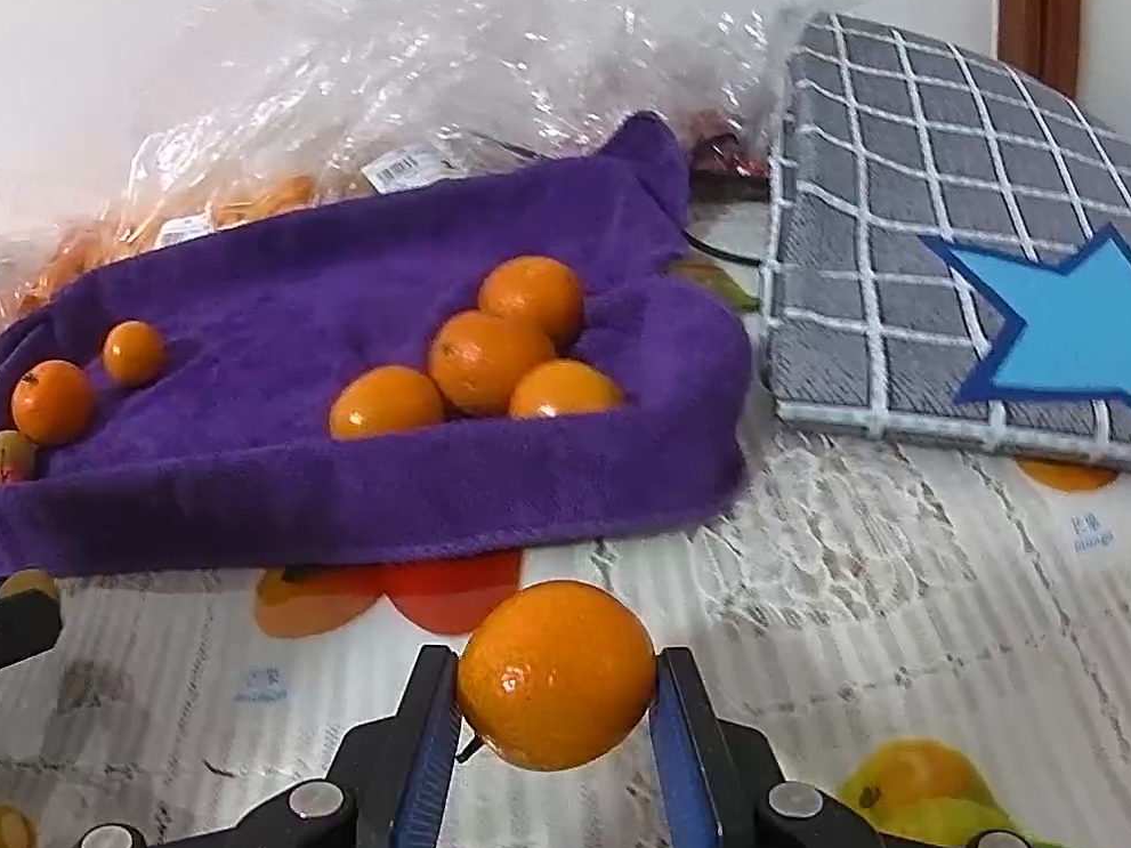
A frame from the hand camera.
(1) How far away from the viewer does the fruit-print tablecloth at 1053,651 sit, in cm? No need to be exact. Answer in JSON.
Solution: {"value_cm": 15}
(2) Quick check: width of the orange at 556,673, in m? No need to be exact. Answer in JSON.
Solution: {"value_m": 0.03}
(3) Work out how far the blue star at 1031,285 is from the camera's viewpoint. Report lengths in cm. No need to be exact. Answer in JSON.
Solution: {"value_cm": 23}
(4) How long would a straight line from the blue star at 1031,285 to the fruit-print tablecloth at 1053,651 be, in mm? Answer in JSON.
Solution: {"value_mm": 160}
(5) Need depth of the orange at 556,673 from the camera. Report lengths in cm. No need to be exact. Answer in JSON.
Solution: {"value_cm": 11}
